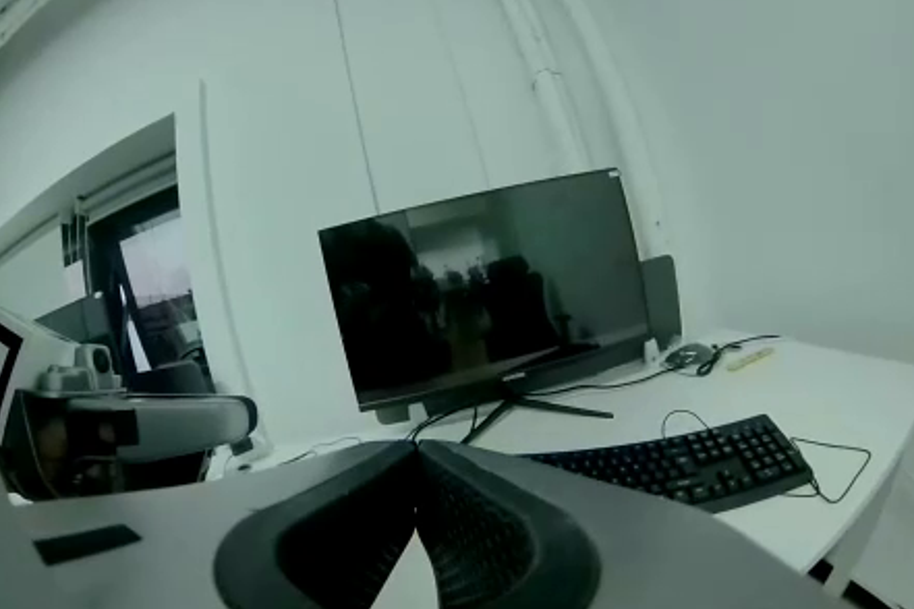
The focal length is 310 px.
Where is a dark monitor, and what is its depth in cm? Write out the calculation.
Pixel: (463, 299)
Opposite edges: (468, 198), (510, 388)
Size in the image = sqrt((510 - 468)^2 + (388 - 198)^2) = 195 px
True size: about 37.9 cm
Distance from the camera = focal length * true size / size in the image = 310 * 37.9 / 195 = 60.3 cm
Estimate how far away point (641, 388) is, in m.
0.573
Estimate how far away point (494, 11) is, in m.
0.805
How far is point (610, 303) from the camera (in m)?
0.571
